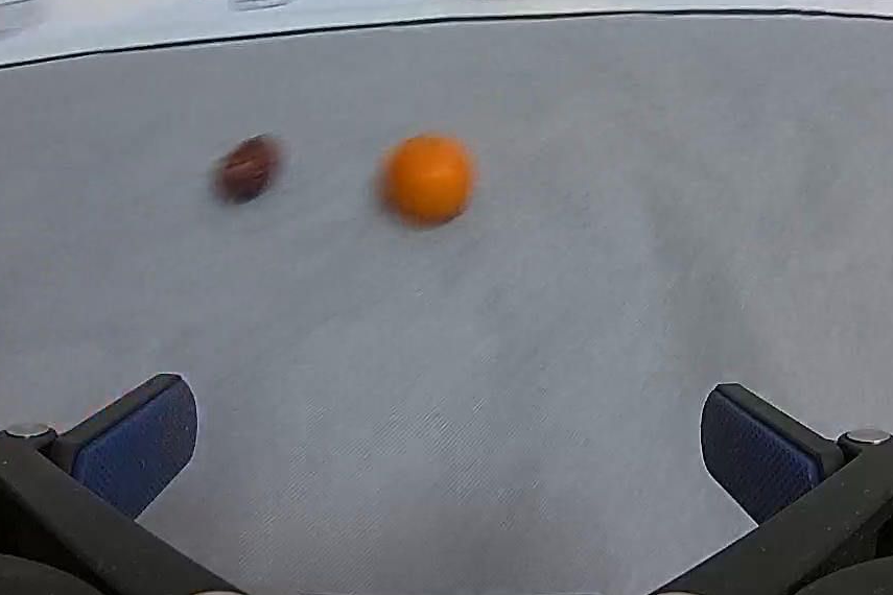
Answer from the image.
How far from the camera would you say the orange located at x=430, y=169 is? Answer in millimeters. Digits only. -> 315
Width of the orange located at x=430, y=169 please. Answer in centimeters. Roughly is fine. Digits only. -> 4
